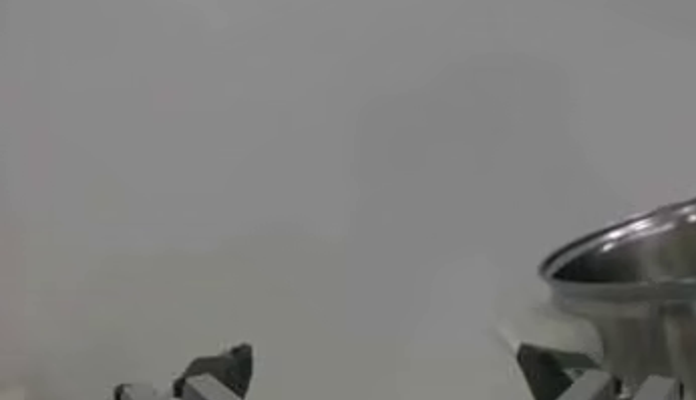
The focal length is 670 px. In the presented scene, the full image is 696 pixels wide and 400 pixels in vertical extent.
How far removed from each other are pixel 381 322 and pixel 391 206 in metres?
0.126

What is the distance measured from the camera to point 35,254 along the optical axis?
2.449ft

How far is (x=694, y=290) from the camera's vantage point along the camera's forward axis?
1.006 feet

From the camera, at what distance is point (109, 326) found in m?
0.740

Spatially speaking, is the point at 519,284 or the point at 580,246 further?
the point at 519,284

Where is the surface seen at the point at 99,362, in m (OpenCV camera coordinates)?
(-0.279, 0.183, 0.742)

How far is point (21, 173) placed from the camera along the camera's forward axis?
0.747 m

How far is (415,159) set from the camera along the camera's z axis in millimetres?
707

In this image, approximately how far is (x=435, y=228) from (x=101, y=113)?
1.278 feet

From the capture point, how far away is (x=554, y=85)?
69.3cm

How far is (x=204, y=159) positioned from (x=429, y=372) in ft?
1.101

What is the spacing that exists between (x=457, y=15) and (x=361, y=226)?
0.245 m

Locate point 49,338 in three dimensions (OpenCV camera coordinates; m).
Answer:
(-0.338, 0.157, 0.746)

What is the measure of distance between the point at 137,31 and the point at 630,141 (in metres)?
0.542

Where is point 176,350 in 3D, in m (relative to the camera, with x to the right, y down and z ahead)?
(-0.191, 0.167, 0.734)

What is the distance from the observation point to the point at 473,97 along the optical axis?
70.0 centimetres

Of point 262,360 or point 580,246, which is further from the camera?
point 262,360

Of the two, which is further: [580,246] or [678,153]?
[678,153]

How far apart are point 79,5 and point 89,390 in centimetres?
43.2

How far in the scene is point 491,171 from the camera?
2.297 ft

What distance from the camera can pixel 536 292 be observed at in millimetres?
698
